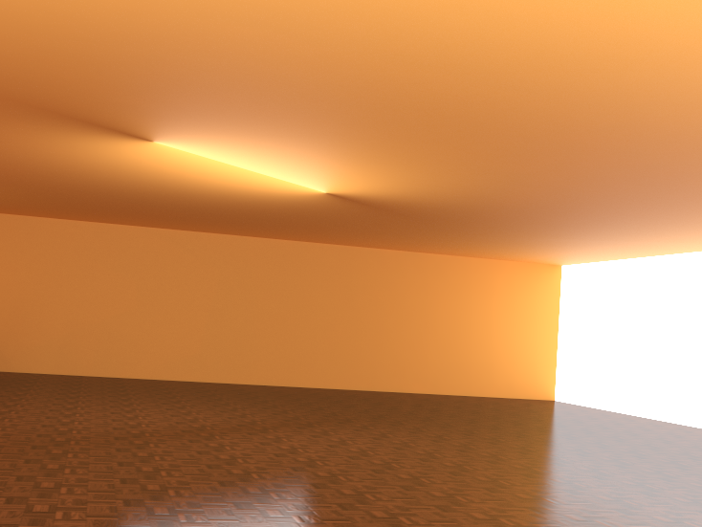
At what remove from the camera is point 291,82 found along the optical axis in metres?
3.55

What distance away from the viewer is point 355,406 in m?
7.86

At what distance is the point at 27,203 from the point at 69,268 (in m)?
1.35

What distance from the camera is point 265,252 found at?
9.89 meters

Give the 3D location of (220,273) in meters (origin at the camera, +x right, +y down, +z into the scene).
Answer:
(-1.51, 0.11, 9.71)

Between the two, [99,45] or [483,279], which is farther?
[483,279]

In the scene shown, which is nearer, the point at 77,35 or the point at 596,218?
the point at 77,35

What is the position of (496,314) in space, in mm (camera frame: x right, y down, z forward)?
(1813, 635, 10696)

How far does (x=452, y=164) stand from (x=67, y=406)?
11.0ft

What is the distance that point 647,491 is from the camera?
4333 mm

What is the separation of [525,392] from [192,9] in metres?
8.77

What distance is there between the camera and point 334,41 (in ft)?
9.91

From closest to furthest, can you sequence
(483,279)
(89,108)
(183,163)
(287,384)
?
(89,108) → (183,163) → (287,384) → (483,279)

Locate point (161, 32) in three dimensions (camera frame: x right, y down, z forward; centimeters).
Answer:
(-68, -82, 301)

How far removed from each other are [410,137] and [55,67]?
1794 mm

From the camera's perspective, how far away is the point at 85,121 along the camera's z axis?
4.47 m

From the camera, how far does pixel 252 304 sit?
32.2ft

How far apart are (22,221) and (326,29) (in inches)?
281

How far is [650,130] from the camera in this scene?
402cm

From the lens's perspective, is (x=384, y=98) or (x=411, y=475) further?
(x=411, y=475)

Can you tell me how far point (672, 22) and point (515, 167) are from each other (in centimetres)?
234

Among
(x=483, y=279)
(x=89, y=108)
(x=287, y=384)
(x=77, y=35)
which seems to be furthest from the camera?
(x=483, y=279)

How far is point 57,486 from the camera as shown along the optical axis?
10.8 ft
